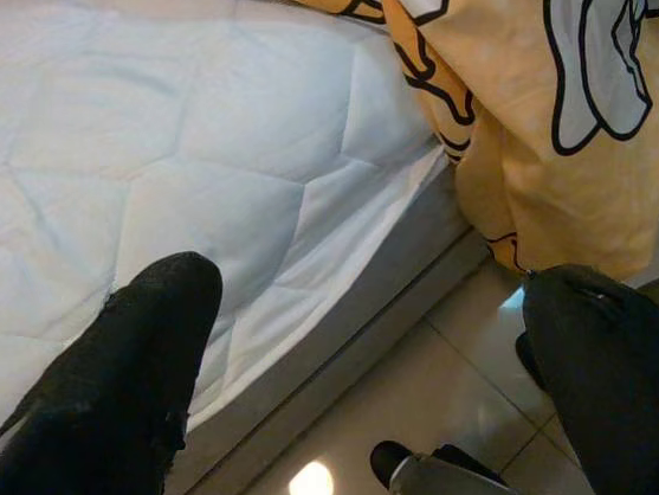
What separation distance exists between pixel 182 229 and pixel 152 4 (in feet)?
0.618

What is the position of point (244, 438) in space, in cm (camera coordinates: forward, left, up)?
(55.4, 9.6, -21.8)

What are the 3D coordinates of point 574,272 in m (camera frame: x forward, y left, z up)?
(0.088, -0.044, -0.005)

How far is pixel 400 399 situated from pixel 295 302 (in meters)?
0.524

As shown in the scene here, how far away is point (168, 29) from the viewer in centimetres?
36.1

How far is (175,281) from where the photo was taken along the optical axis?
0.087 metres

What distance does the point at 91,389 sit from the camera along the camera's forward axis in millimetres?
61

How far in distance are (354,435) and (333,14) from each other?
661 mm

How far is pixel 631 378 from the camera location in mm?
69

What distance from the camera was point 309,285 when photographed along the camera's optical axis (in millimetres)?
364

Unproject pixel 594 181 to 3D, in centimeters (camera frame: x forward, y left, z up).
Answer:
(34.7, -19.1, 4.7)

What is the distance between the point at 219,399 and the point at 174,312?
0.982 ft

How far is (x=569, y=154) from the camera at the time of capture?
327 millimetres

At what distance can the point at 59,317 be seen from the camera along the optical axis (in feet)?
0.996

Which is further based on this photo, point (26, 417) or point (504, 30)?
point (504, 30)

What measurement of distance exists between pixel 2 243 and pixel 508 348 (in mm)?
744

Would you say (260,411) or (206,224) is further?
(260,411)

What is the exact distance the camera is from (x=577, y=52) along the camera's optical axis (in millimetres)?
307

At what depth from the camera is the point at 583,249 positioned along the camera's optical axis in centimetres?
40.6

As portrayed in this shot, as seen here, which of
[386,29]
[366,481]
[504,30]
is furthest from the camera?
[366,481]

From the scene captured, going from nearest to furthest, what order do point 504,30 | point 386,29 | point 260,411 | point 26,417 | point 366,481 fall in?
point 26,417 < point 504,30 < point 386,29 < point 260,411 < point 366,481

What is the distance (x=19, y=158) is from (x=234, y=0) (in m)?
0.191

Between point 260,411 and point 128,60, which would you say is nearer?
point 128,60
